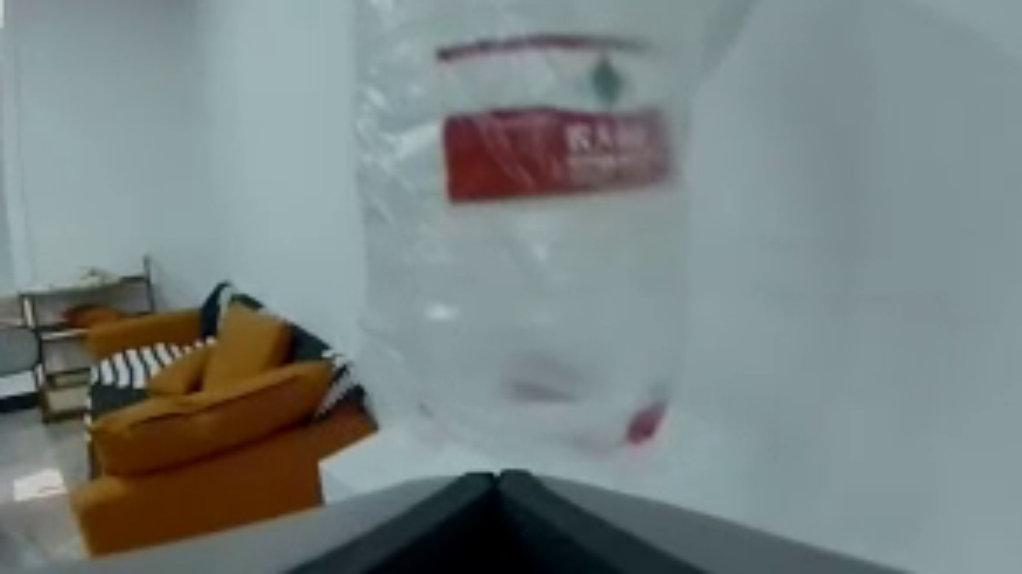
100 mm wide hole, the red label pass or not
Yes
Please estimate the real-world length of the red label, taking its longest visible dimension. [mm]
About 152 mm
